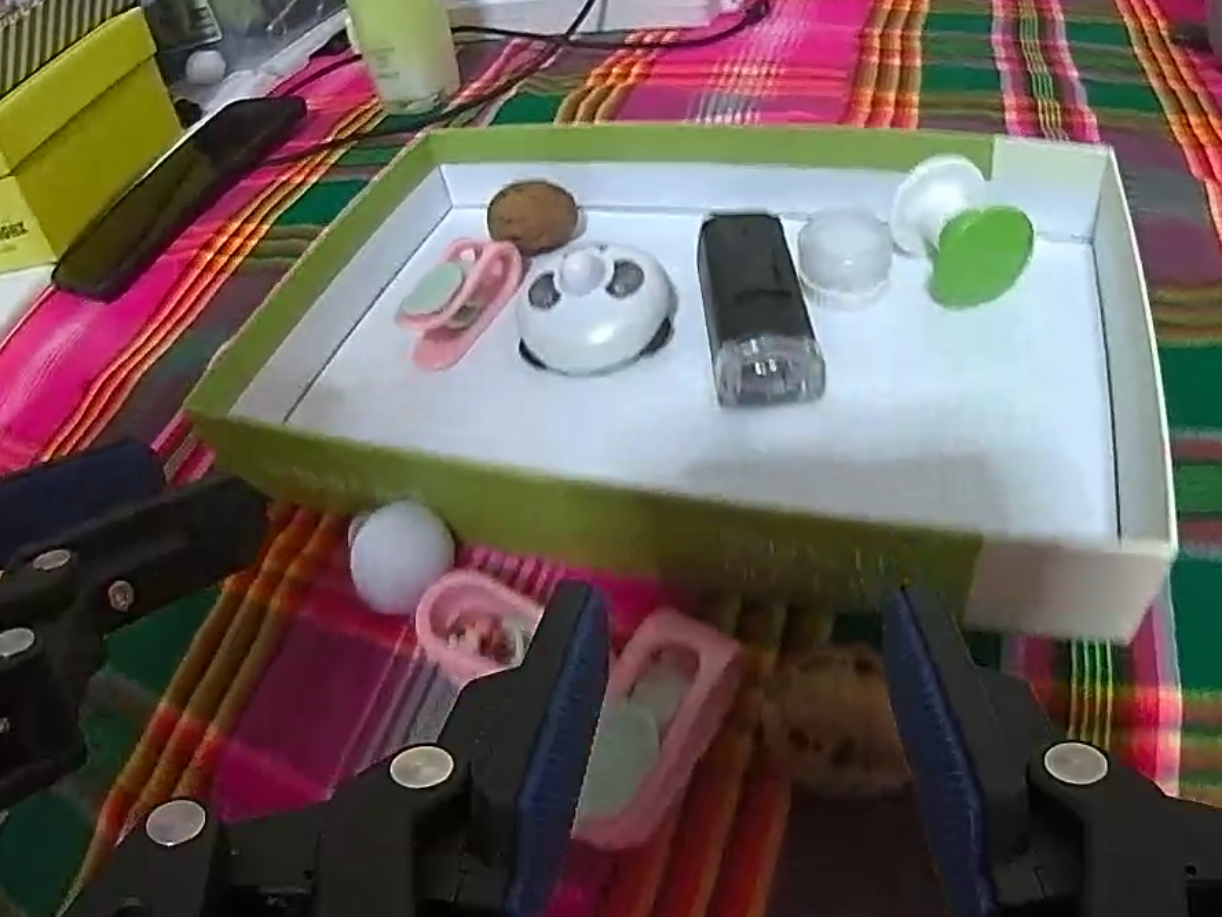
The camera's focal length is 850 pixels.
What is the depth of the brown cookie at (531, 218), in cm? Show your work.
Actual span ~ 3.1 cm
Endpoints: (487, 218), (580, 218)
Span in the image = 580 - 487 = 93 px
Depth = focal length * actual span / span in the image = 850 * 3.1 / 93 = 28.3 cm
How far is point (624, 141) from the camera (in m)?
0.27
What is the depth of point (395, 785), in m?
0.07
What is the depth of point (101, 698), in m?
0.17
